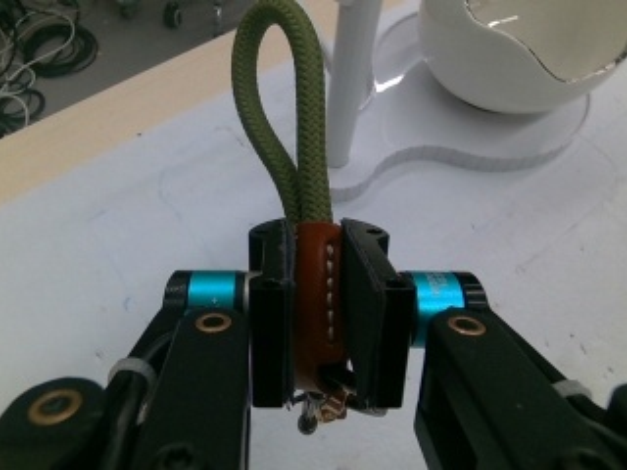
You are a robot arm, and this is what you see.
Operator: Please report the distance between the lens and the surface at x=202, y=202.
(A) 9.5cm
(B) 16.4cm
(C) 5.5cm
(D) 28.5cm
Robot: D
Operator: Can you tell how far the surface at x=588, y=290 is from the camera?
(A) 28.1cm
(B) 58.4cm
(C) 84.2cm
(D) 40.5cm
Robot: A
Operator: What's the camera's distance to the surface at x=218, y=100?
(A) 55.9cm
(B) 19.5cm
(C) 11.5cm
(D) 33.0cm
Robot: D
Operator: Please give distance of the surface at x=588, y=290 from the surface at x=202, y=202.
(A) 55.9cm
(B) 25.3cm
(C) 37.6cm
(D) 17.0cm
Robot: B
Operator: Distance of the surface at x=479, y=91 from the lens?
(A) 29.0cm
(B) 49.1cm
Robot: A
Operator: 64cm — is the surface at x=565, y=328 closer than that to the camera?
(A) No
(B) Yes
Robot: B
